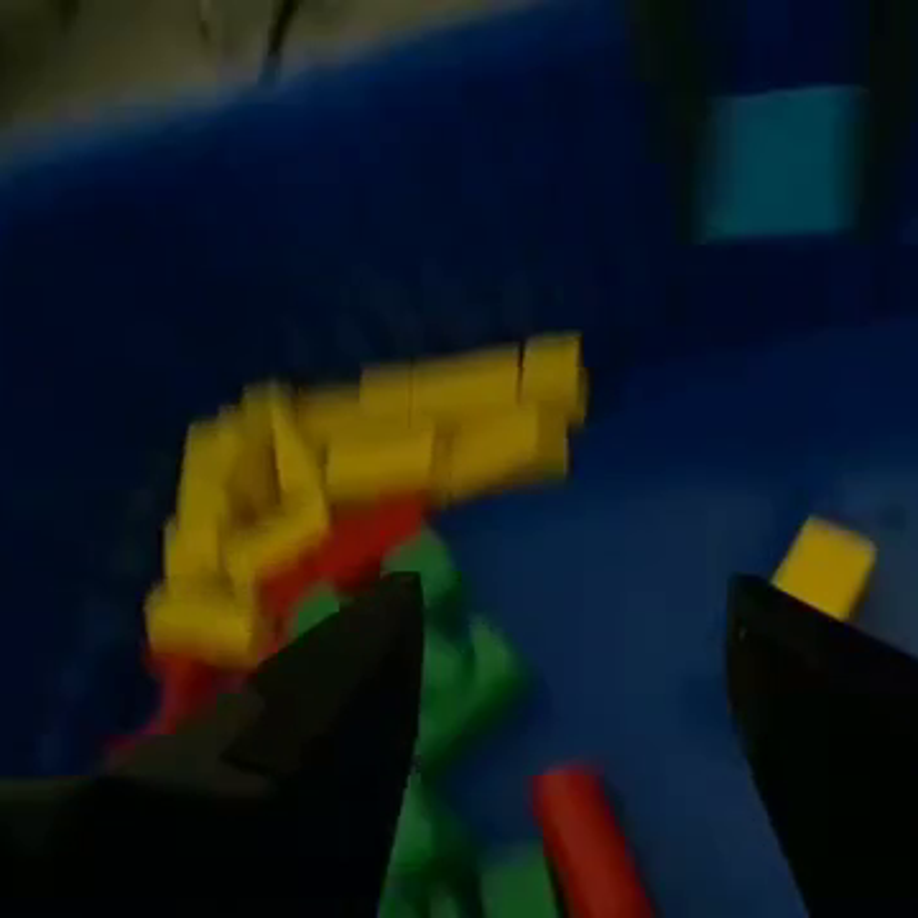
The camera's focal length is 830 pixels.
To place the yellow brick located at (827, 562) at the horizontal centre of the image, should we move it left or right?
left
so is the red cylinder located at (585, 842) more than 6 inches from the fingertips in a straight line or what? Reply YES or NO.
YES.
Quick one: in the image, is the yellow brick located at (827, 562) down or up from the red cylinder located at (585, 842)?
up
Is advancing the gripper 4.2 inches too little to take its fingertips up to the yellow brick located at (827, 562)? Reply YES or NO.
YES.
